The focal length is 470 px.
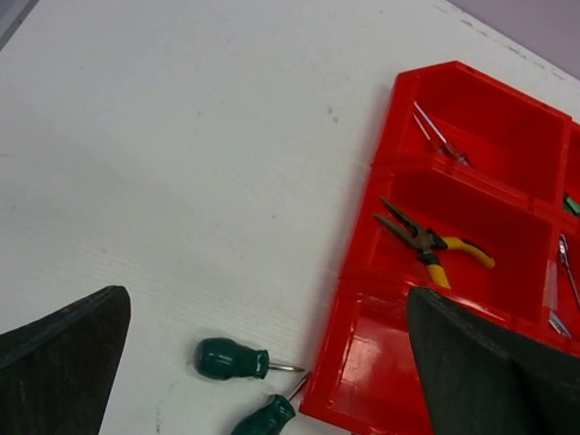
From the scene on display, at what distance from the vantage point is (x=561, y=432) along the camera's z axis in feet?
0.217

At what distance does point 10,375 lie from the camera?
0.084m

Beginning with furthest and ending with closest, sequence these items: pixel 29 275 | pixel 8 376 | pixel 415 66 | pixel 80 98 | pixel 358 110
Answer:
pixel 415 66
pixel 358 110
pixel 80 98
pixel 29 275
pixel 8 376

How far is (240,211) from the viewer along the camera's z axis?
1.412 ft

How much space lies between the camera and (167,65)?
0.455m

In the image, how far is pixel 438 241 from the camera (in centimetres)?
44.1

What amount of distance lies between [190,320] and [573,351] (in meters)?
0.337

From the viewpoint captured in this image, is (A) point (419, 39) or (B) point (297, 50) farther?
(A) point (419, 39)

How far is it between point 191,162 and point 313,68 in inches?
6.97

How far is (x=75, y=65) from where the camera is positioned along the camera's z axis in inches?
16.80

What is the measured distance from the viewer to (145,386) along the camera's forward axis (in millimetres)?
360

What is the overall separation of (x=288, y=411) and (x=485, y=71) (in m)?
0.473

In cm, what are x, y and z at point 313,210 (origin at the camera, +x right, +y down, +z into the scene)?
(2.3, -0.6, 45.4)

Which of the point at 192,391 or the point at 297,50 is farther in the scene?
the point at 297,50

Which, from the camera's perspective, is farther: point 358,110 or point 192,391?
point 358,110

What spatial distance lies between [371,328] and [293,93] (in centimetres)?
25.1

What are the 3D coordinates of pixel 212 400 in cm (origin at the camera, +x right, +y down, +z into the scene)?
(-6.3, 15.0, 37.2)

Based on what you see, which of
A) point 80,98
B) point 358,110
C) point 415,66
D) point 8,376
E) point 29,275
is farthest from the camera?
point 415,66

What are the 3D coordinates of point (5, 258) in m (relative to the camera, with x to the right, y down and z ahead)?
(-0.225, 0.033, 0.359)

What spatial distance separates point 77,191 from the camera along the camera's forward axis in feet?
1.285

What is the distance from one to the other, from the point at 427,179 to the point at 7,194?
36.3 centimetres

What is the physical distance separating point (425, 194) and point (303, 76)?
179 millimetres

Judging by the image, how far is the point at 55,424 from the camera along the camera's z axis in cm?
9.9
